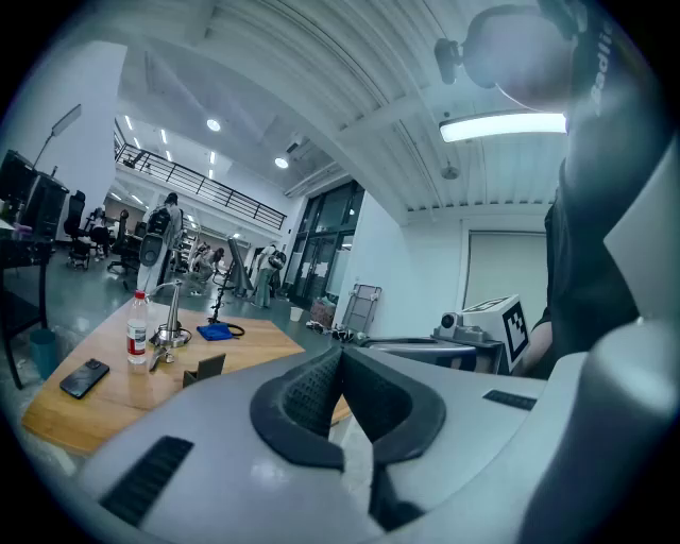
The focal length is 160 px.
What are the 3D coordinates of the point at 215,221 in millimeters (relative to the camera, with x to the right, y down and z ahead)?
(-4316, -1705, 4582)

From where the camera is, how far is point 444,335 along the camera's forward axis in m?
0.168

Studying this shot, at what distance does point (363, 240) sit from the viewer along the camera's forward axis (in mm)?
3472

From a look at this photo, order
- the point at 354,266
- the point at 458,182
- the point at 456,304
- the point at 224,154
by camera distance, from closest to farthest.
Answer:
1. the point at 458,182
2. the point at 456,304
3. the point at 354,266
4. the point at 224,154

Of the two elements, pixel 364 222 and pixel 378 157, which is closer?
pixel 378 157

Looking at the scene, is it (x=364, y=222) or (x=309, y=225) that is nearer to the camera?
(x=364, y=222)

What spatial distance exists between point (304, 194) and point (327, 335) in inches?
198.63

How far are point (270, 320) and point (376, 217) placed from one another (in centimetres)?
305.6

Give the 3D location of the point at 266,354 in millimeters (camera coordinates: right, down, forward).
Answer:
(-369, 415, 703)

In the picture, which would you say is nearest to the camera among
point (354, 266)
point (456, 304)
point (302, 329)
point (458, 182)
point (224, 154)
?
point (458, 182)

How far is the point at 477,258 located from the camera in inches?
81.12

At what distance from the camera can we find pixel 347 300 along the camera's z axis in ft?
10.864

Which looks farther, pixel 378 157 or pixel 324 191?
pixel 324 191

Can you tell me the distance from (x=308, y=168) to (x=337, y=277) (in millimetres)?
3722

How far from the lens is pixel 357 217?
421.3 cm

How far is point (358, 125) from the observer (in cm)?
137.8

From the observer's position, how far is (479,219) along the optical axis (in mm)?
2021

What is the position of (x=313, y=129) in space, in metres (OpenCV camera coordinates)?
(-0.273, -1.460, 1.321)

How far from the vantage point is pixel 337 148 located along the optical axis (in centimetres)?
153.7

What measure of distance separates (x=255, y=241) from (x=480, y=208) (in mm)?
6644

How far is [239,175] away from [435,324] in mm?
6887

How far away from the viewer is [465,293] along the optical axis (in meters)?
2.054

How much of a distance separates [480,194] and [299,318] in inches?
154.29
